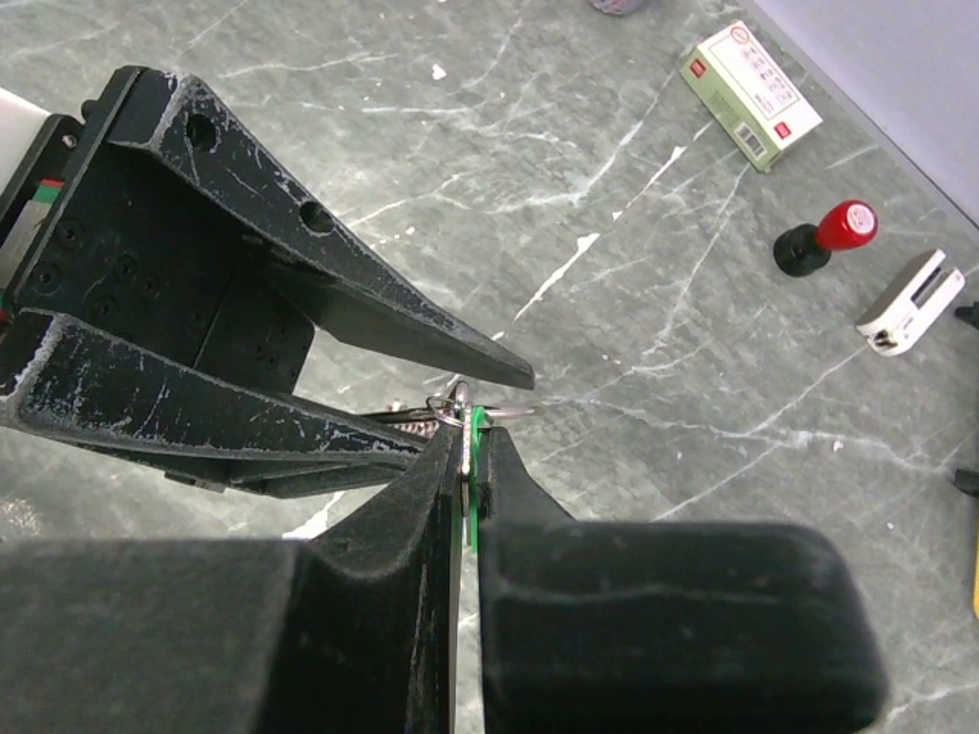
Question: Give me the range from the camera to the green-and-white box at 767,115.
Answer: 48.3 cm

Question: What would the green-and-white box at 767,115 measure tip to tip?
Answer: 11.1 cm

